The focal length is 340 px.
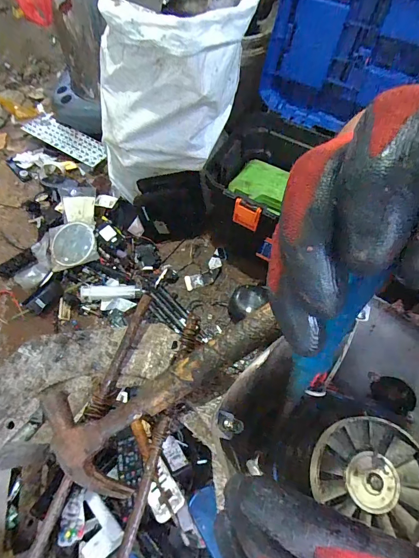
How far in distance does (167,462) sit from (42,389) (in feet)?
1.053

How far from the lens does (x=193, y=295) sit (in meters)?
0.801

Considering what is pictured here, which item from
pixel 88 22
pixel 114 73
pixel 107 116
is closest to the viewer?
pixel 114 73

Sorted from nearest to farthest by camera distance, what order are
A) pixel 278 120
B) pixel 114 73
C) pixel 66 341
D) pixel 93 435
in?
pixel 93 435 < pixel 66 341 < pixel 114 73 < pixel 278 120

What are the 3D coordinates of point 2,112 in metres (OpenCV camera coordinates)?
(-0.664, -0.533, 1.081)

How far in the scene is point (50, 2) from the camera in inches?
30.96

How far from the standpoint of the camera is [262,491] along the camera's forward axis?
145 millimetres

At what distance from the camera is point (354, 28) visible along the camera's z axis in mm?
674

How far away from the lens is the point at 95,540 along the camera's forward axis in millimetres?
555

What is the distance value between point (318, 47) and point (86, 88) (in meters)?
0.685

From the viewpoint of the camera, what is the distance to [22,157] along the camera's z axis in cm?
102.0

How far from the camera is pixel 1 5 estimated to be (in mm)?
1297

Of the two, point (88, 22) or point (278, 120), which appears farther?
point (88, 22)

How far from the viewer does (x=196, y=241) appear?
85.8 centimetres

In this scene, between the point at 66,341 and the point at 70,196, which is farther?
the point at 70,196

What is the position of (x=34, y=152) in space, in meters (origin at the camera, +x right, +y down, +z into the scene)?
(-0.530, -0.382, 1.020)

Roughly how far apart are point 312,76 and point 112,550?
3.194ft

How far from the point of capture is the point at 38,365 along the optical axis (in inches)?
15.47

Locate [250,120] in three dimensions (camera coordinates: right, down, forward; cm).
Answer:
(9.1, -36.1, 80.4)

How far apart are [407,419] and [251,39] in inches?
31.41

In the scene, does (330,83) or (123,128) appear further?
(330,83)

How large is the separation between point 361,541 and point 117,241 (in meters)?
0.788

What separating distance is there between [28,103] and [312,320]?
1.336 meters
